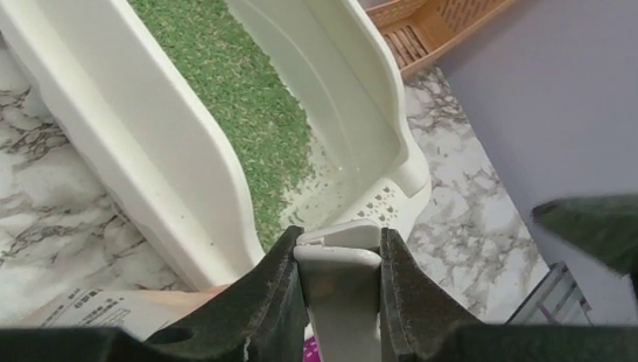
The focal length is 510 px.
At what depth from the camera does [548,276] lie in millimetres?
762

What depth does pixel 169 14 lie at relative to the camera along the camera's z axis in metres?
0.501

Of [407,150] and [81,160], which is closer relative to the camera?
[81,160]

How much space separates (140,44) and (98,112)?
0.058 meters

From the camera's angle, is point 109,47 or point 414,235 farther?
point 414,235

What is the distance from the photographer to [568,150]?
73.9 cm

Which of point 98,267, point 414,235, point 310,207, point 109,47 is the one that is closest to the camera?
point 109,47

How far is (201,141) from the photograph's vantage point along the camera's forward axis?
12.83 inches

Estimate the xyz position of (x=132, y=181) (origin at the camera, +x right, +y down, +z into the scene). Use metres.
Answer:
(-0.120, 0.000, 0.340)

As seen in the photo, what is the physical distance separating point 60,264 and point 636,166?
0.711 meters

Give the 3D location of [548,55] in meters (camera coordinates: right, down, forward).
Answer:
(0.343, -0.187, 0.718)

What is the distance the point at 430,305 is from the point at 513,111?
2.504 ft

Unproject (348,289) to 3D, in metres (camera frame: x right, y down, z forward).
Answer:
(0.008, 0.029, 0.136)

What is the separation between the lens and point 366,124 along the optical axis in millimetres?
541

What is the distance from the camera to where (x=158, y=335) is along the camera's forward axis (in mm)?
78

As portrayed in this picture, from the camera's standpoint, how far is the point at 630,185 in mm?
694

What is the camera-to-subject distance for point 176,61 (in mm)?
482

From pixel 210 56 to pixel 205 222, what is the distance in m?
0.226

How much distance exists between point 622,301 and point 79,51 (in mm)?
801

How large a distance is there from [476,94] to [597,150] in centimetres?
20.8

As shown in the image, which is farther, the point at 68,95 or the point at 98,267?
the point at 98,267

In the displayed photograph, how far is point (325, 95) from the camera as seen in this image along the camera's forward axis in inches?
22.03

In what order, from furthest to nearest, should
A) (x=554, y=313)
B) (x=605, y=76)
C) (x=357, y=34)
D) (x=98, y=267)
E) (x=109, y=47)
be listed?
(x=554, y=313) > (x=605, y=76) > (x=357, y=34) > (x=98, y=267) > (x=109, y=47)
